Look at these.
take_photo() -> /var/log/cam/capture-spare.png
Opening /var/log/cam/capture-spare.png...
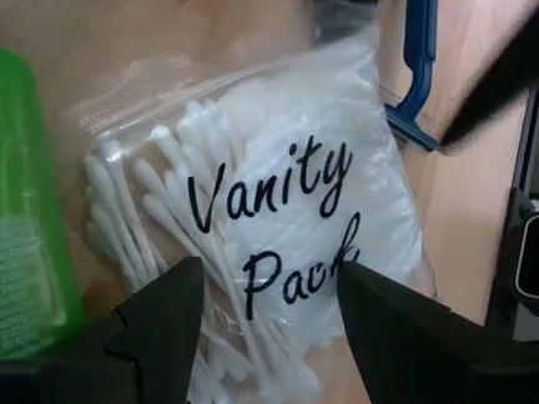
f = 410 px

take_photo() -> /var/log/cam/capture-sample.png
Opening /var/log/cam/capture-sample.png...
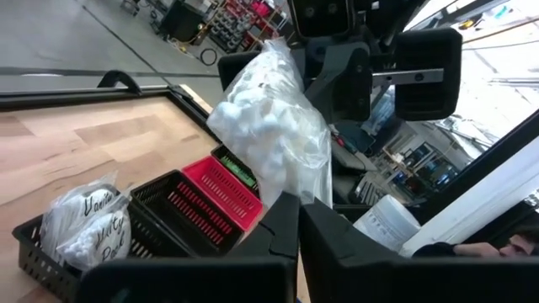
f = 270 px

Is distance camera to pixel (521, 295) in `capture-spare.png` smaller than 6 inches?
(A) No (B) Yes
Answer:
A
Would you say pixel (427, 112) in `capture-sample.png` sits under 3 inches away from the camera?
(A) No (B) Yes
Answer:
A
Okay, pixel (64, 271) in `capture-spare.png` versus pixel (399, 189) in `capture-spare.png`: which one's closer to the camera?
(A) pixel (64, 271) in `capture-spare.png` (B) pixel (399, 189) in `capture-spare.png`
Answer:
A
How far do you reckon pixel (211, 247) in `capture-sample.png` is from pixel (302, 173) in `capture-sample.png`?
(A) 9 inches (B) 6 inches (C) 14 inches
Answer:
C
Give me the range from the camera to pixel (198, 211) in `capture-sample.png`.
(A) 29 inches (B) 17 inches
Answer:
B
